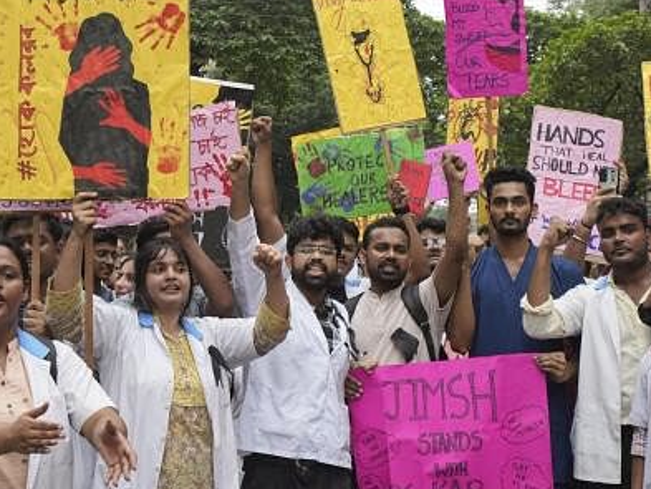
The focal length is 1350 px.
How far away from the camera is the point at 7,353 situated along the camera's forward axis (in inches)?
162

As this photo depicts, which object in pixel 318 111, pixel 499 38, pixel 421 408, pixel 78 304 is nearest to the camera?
pixel 78 304

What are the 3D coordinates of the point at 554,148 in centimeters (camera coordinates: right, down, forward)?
(156, -66, 925)

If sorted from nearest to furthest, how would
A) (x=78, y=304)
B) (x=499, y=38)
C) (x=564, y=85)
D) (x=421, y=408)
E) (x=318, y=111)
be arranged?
(x=78, y=304) → (x=421, y=408) → (x=499, y=38) → (x=564, y=85) → (x=318, y=111)

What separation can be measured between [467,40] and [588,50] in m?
21.9

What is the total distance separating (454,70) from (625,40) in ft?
73.1

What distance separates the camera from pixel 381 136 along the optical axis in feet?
30.7

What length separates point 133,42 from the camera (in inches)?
208

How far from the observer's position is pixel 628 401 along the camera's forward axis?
5589 mm

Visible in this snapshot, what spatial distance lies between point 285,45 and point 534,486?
1115 inches

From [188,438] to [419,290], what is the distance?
1.50 metres

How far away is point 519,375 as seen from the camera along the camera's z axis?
19.0 ft

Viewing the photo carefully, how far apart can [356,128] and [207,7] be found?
25363 millimetres

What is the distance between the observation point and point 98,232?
6.59 meters

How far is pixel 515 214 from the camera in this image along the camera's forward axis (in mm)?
5966

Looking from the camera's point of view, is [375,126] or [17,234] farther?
[375,126]

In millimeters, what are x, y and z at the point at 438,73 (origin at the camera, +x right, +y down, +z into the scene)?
(3178, -4818, 38146)

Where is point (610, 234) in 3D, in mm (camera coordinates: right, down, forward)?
(1222, -43, 5828)

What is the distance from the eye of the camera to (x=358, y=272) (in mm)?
10290

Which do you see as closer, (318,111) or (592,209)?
(592,209)

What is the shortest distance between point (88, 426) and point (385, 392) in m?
2.10

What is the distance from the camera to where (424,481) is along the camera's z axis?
19.1 ft

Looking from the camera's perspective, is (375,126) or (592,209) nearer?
(592,209)
